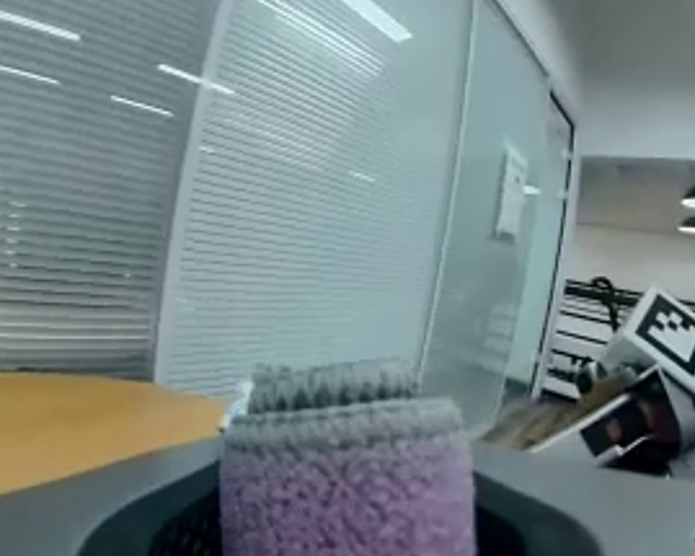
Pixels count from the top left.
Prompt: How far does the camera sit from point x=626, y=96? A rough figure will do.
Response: 270 centimeters

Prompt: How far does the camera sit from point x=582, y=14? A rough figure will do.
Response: 267 centimeters

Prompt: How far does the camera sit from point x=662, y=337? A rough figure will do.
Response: 23 centimeters

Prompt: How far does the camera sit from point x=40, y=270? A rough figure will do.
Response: 62 centimeters

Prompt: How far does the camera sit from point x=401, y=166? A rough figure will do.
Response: 129 centimeters

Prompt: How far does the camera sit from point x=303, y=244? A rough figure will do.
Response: 106 centimeters

